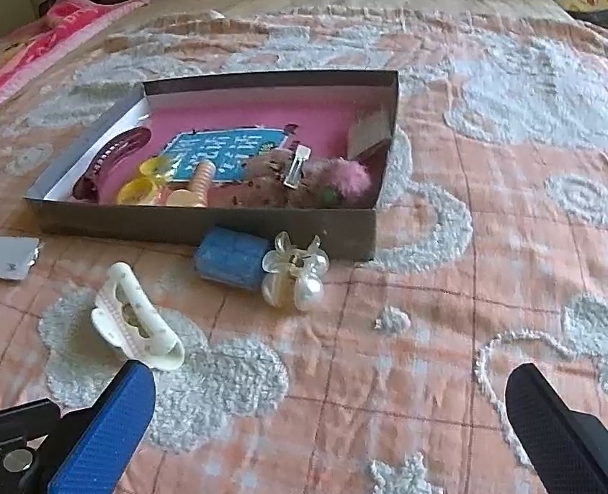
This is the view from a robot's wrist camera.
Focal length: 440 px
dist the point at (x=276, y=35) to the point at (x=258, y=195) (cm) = 45.3
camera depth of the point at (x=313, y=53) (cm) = 57.9
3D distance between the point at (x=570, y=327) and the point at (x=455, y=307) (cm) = 7.4
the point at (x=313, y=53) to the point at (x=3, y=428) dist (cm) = 57.5
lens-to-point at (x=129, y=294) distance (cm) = 25.8
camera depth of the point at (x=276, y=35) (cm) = 64.7
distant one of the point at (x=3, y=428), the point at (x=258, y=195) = point at (x=258, y=195)
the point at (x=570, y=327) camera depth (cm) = 22.6
